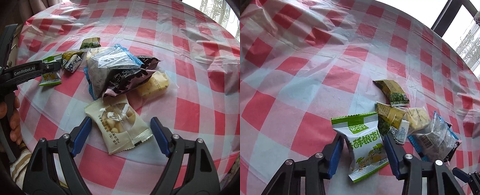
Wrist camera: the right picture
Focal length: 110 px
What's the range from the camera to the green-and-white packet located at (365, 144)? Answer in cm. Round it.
9 cm.
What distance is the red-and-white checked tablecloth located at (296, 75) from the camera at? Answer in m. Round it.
0.16 m.
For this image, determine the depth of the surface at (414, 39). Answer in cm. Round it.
31 cm.
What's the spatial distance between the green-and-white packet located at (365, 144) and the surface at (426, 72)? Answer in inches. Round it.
12 in.
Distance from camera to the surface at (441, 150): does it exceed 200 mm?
No.
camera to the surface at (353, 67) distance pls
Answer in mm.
215 mm.
